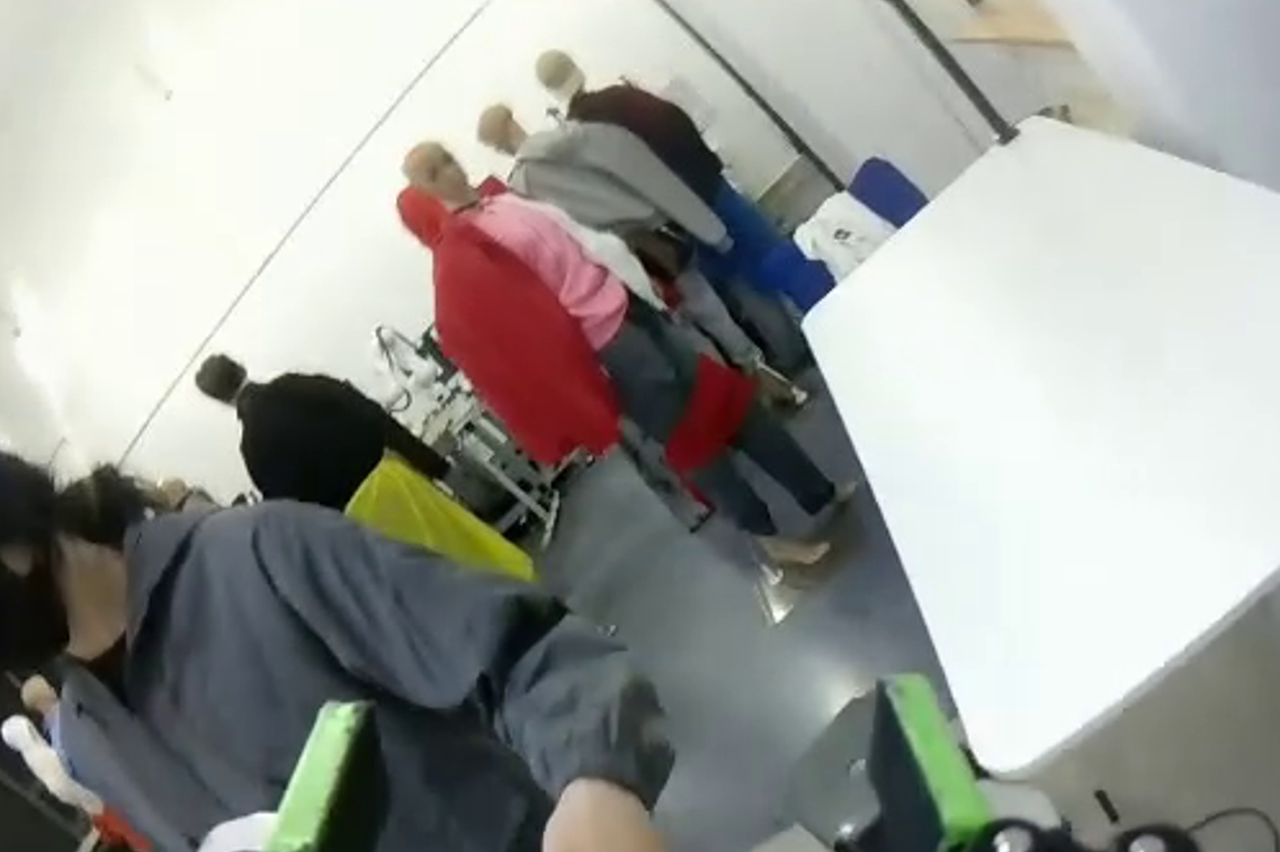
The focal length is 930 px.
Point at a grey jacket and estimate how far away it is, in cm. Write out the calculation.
Position in the image: (596, 173)
Endpoints: (529, 140), (728, 239)
Span in pixels = sqrt((728 - 529)^2 + (239 - 140)^2) = 222 px
Physical span: about 75.6 cm
Depth = focal length * physical span / span in pixels = 930 * 75.6 / 222 = 316.7 cm
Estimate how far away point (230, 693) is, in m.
0.732
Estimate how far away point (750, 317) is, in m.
3.300
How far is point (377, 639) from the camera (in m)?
0.739
